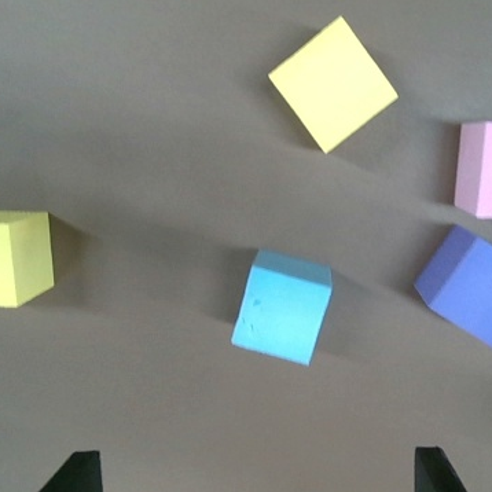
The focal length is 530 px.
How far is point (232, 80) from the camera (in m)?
0.401
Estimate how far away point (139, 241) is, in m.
0.432
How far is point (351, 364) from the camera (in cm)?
44.9
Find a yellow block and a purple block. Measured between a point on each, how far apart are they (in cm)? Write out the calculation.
Yellow block: pixel (331, 83), depth ≈ 34.2 cm
Purple block: pixel (472, 283), depth ≈ 37.0 cm
Difference in the image plane ≈ 16.4 cm
Depth difference = 37.0 - 34.2 = 2.8 cm
Distance = √(difference in the image plane² + depth difference²) = √(16.4² + 2.8²) = 16.6 cm
